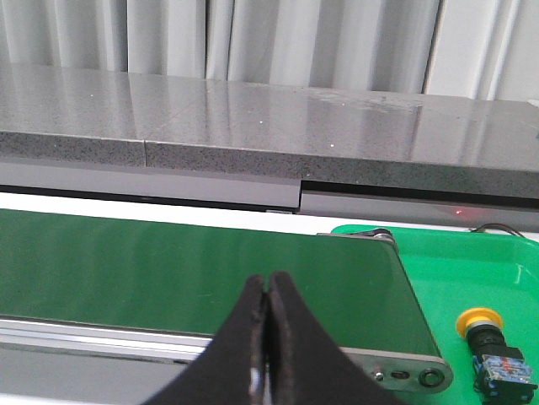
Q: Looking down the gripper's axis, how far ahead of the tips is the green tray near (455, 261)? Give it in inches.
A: 13.6 in.
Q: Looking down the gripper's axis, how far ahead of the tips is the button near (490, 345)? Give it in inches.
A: 6.9 in.
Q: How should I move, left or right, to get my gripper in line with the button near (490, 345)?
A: Right.
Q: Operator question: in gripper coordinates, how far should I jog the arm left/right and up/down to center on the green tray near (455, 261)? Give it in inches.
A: 8.7 in to the right, 7.2 in down.
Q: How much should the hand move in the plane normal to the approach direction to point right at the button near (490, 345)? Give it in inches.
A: 6.9 in to the right, 6.4 in down.
